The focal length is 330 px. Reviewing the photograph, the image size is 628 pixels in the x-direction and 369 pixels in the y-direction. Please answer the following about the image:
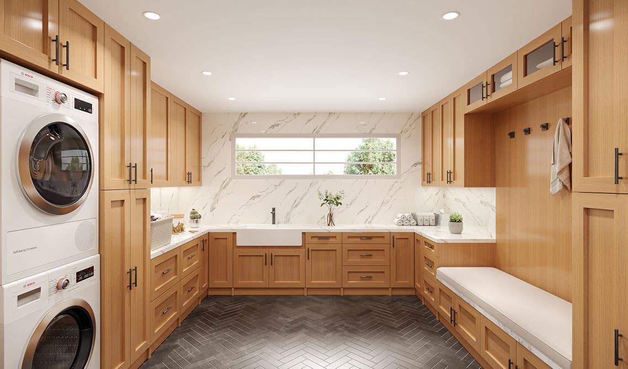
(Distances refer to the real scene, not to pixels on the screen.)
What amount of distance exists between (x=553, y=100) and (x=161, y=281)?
3.68 metres

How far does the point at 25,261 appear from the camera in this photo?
1577 millimetres

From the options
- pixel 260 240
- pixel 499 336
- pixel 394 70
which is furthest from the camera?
pixel 260 240

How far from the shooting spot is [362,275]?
4355mm

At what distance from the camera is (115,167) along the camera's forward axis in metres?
2.27

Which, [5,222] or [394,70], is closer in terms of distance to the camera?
[5,222]

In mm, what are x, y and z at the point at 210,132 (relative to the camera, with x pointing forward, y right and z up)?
(4953, -1537, 769)

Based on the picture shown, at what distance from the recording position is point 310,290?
438 centimetres

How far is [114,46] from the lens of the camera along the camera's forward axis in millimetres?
2268

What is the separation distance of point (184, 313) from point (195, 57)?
102 inches

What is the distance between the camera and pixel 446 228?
4406 mm

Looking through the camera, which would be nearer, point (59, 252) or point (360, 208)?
point (59, 252)

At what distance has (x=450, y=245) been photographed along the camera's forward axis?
3.55 metres

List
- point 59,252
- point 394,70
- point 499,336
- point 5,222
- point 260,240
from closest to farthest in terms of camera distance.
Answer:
point 5,222 < point 59,252 < point 499,336 < point 394,70 < point 260,240

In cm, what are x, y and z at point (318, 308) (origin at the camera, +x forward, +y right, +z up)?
(393, 6, -145)

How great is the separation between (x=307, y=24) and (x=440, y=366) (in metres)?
2.76

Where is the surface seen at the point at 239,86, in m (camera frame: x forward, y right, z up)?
(3.59, -0.79, 1.06)

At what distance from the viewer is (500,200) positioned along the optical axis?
11.6 feet

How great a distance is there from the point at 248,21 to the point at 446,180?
2880 millimetres

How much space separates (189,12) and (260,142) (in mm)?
3023

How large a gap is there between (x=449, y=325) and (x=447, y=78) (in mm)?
2442

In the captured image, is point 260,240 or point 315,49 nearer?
point 315,49

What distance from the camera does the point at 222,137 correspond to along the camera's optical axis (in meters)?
4.95
